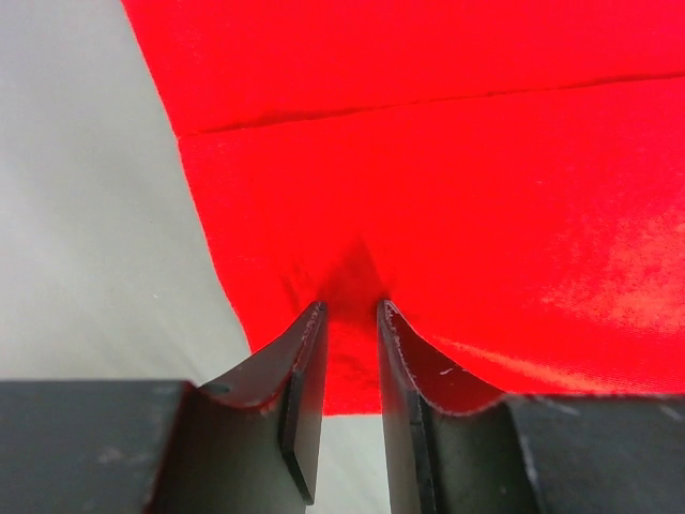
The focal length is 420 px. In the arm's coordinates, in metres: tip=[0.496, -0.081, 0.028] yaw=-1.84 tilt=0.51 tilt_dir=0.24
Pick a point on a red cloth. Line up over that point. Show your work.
Red cloth: at (517, 218)
Spot straight below the gripper: (350, 311)
Error right in the image ≈ 0.050 m
Error up in the image ≈ 0.039 m
Image right, in the arm's axes = (cos(yaw), sin(yaw)) = (cos(-1.84), sin(-1.84)) = (-0.266, -0.964)
Image up, in the arm's axes = (-sin(yaw), cos(yaw)) = (0.964, -0.266)
Move = error right × image right + error up × image up = 0.050 × (-0.266, -0.964) + 0.039 × (0.964, -0.266) = (0.024, -0.059) m
Goal = tip + move = (0.496, -0.081) + (0.024, -0.059) = (0.520, -0.140) m
Distance to move = √(0.024² + (-0.059)²) = 0.064 m
Lined up before the move (within 0.02 m)? 0.064 ≥ 0.02, so no
